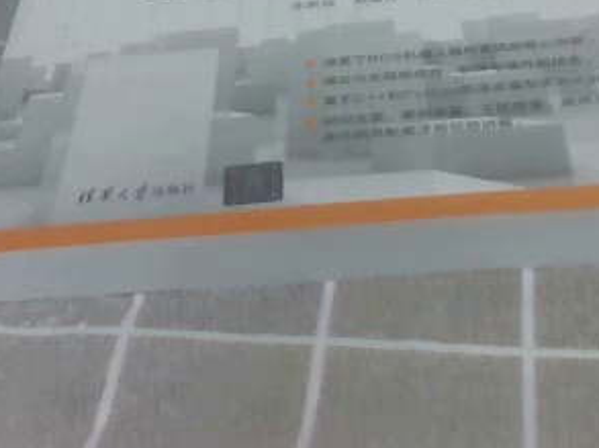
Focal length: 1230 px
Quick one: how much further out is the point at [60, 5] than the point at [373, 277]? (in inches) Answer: ~2.9 in
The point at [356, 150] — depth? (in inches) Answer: ~12.4 in
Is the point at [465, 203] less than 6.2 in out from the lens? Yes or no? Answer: No
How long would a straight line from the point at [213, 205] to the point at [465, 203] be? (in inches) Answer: ~2.4 in
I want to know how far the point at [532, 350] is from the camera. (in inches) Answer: ~11.2 in
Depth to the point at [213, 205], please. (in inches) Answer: ~12.1 in
